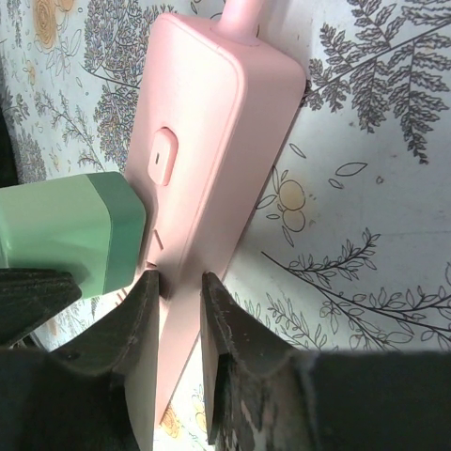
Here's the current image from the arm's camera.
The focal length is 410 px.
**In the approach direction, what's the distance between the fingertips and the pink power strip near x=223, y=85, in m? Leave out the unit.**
0.009

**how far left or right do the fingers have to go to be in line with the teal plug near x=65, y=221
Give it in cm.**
3.4 to the left

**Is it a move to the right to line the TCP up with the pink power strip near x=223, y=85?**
yes

